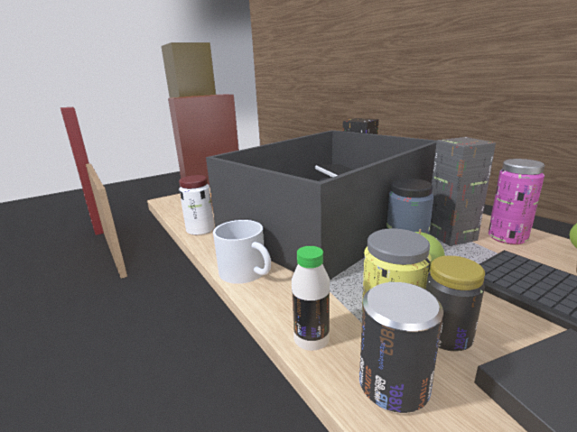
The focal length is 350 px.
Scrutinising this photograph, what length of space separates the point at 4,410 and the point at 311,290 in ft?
5.606

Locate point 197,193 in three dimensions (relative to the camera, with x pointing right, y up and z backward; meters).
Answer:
(-0.188, 0.047, -0.716)

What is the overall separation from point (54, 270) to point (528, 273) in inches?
110.74

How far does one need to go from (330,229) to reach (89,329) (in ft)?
5.997

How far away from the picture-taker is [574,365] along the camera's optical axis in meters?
0.360

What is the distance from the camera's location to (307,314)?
16.12 inches

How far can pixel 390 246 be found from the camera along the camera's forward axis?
1.396ft

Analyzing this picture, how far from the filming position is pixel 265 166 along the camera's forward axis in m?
0.799

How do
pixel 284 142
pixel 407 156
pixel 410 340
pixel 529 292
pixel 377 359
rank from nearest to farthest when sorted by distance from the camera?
pixel 410 340, pixel 377 359, pixel 529 292, pixel 407 156, pixel 284 142

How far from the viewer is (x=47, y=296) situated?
85.25 inches

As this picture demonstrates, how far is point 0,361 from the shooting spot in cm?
167.1

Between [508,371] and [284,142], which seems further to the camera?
[284,142]

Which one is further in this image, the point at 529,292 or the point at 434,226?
the point at 434,226

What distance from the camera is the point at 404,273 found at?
1.350 ft

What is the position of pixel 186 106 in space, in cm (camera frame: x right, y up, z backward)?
(-75.1, 80.5, -255.9)

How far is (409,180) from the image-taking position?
0.620 metres

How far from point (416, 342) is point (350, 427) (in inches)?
4.31
